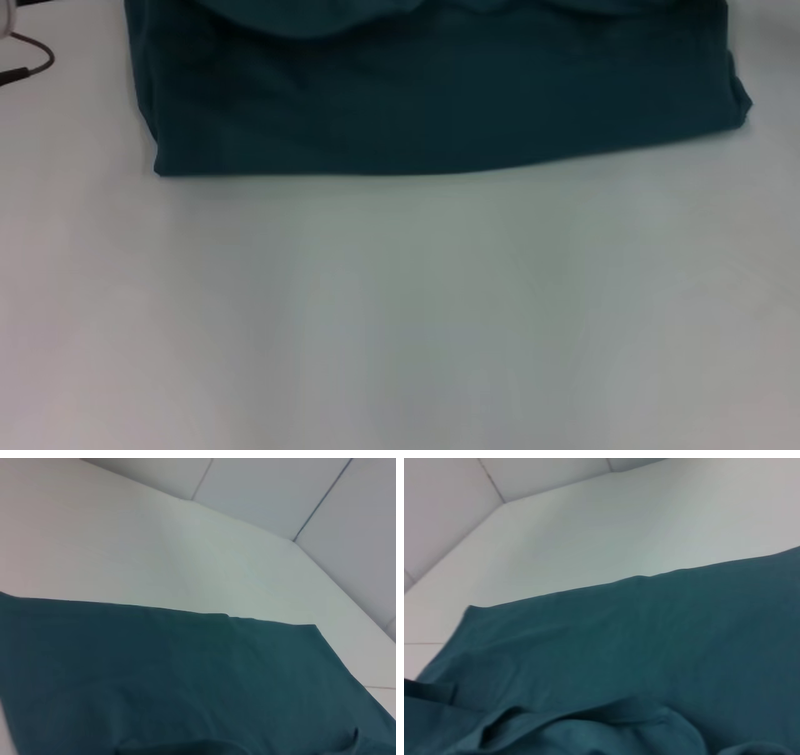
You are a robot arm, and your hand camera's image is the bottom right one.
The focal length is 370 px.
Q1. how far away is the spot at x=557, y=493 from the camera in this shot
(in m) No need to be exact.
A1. About 1.02 meters.

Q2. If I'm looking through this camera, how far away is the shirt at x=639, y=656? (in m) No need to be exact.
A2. About 0.39 meters.

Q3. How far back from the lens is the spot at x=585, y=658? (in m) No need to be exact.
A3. About 0.42 meters.

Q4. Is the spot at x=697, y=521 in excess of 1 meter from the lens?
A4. No.

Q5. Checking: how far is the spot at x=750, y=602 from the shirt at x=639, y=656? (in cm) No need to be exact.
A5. About 13 centimeters.

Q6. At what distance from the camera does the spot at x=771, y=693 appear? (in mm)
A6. About 301 millimeters.

